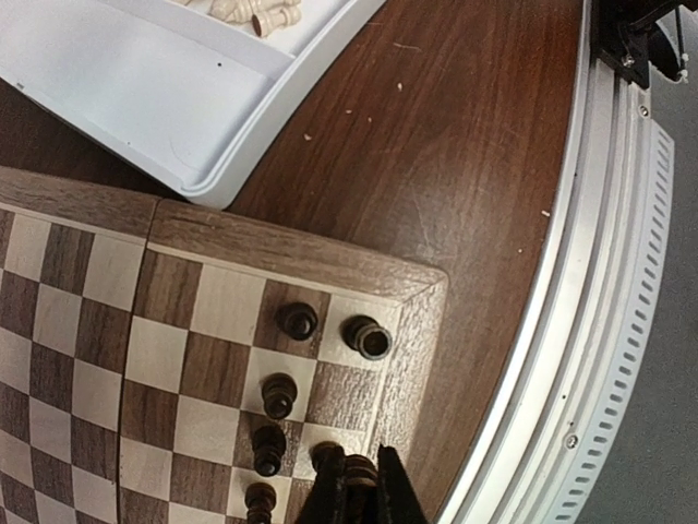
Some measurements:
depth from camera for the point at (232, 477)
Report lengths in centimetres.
The camera is 15.0 centimetres from the point at (232, 477).

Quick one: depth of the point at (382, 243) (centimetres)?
The point at (382, 243) sits about 19.2 centimetres away.

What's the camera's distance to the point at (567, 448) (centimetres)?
About 20.7 centimetres.

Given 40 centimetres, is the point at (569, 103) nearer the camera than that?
Yes.

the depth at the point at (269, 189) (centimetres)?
About 18.3 centimetres.

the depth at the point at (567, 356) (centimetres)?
About 21.0 centimetres from the camera.

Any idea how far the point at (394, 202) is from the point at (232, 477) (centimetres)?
Around 16.3 centimetres.

